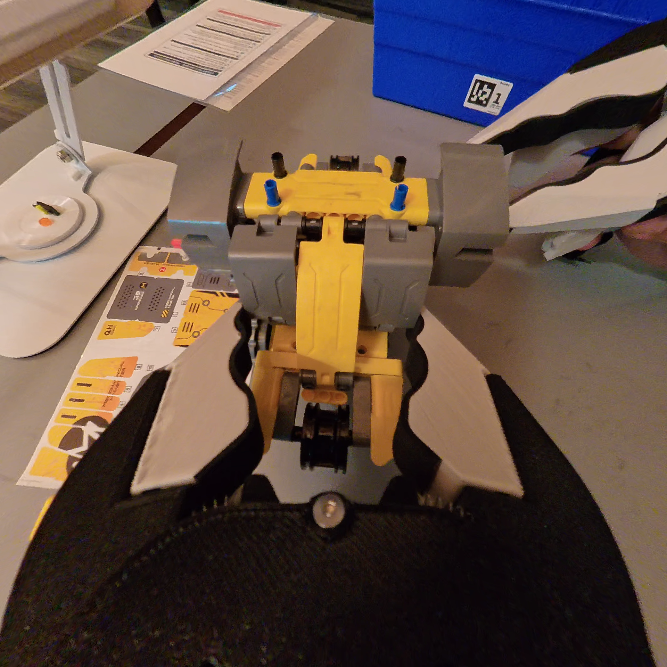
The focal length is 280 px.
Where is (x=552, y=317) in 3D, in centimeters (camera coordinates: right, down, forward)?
(17.8, -1.3, 22.7)

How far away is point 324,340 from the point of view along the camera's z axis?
10.9 centimetres

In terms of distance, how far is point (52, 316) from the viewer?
0.717ft

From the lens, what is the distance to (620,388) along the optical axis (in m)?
0.20

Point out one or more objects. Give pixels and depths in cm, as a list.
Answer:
- sticker sheet (119, 361): 20.8 cm
- printed sheet (223, 47): 40.5 cm
- blue bin (469, 54): 28.1 cm

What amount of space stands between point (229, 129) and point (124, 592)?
407mm

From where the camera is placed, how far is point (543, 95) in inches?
5.35

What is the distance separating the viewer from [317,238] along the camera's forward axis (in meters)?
0.11

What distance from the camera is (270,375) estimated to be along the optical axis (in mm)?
120

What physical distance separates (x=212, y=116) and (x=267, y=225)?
0.34 m

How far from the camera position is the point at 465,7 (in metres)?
0.26

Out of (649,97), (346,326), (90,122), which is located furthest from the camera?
(90,122)

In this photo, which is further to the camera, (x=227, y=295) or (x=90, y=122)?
(x=90, y=122)

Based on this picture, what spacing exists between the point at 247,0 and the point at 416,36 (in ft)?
1.27

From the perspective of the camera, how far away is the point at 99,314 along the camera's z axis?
0.23 meters

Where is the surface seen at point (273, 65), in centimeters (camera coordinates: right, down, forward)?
(-8.3, -37.1, 38.6)

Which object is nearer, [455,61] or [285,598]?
[285,598]

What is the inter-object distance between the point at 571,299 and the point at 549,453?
0.757 feet
